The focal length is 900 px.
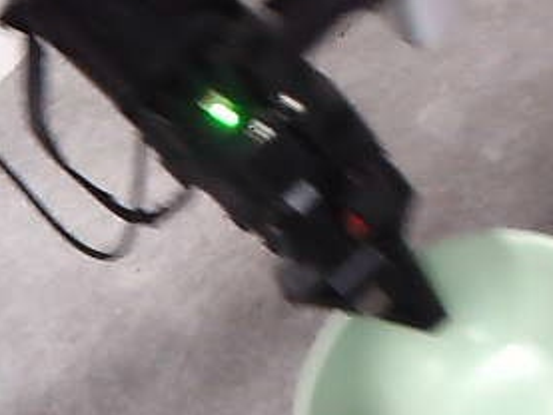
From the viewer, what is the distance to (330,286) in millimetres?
315

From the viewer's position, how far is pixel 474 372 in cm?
34.9

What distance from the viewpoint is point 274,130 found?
0.950 ft

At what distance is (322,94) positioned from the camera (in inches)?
11.37

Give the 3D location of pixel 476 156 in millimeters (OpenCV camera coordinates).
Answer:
(124, -32, 559)

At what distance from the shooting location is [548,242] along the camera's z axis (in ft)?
1.055

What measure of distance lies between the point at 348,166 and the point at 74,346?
35.3 cm

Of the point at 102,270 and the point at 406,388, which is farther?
the point at 102,270

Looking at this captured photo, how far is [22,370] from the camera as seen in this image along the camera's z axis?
602 millimetres

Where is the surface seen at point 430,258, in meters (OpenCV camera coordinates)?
(0.060, 0.020, 0.347)

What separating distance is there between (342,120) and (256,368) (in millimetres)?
259

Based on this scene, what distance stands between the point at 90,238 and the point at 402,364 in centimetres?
36.5

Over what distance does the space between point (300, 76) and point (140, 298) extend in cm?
34.5

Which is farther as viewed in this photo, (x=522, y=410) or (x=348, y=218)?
(x=522, y=410)

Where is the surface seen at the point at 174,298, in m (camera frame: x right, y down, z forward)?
(-0.067, 0.060, 0.587)

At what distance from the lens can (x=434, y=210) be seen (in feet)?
1.781

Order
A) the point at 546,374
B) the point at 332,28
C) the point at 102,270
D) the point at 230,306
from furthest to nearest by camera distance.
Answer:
the point at 102,270, the point at 230,306, the point at 546,374, the point at 332,28

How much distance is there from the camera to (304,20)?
303mm

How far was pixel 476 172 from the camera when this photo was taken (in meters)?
0.550

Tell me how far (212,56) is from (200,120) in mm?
20

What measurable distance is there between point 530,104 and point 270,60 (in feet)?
1.078

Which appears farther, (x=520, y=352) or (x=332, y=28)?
(x=520, y=352)

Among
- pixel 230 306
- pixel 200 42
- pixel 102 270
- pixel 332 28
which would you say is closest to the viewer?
pixel 200 42
